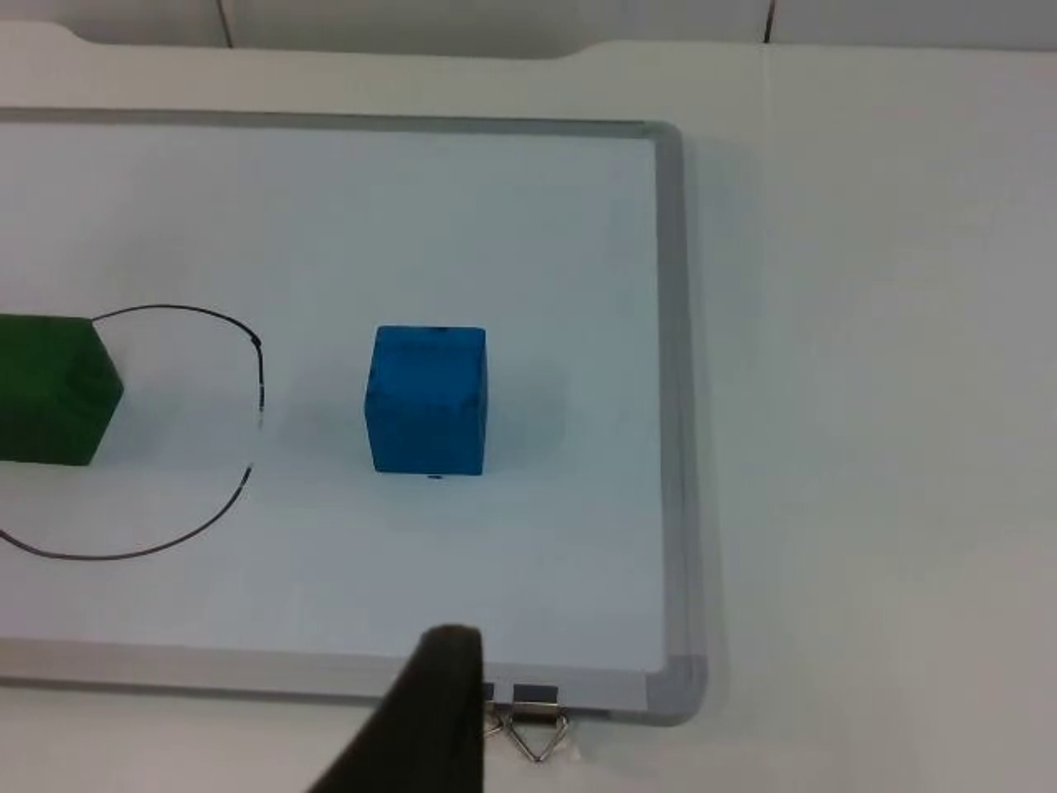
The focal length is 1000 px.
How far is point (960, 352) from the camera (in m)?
0.513
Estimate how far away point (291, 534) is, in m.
0.449
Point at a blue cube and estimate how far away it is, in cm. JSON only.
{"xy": [426, 398], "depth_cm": 42.6}
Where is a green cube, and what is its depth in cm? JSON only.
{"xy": [50, 389], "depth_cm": 44.5}
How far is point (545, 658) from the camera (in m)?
0.407
